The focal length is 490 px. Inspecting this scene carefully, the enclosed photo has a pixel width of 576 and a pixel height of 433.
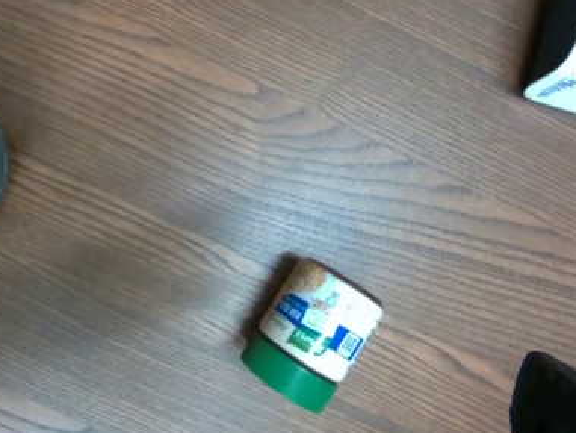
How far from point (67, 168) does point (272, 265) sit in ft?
0.56

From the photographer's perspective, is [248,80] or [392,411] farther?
[392,411]

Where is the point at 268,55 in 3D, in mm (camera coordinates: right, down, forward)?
(-16, -123, 375)

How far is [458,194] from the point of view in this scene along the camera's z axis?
0.41 m

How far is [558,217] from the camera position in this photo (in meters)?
0.43

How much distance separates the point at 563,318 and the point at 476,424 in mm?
111

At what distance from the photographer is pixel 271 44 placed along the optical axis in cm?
37.5

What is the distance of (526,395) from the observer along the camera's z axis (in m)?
0.09

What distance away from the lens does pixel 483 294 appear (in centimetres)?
41.4

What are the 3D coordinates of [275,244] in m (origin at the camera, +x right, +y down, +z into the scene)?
(-0.011, 0.021, 0.376)

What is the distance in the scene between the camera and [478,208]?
0.41 meters

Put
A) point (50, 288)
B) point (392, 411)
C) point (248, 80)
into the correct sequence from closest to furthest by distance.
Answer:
point (50, 288) < point (248, 80) < point (392, 411)

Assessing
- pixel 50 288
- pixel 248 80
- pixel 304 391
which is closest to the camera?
pixel 304 391

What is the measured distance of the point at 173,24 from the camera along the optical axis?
359 mm

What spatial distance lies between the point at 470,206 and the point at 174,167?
236mm

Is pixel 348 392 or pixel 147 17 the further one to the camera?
pixel 348 392

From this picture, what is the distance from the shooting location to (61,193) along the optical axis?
13.40 inches

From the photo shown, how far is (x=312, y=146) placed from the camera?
38.2cm

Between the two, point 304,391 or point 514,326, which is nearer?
point 304,391

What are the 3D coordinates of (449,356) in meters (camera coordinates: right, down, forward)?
(0.125, 0.110, 0.408)

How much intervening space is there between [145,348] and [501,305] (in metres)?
0.28

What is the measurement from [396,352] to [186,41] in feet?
0.94

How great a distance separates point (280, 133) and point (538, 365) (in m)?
0.30
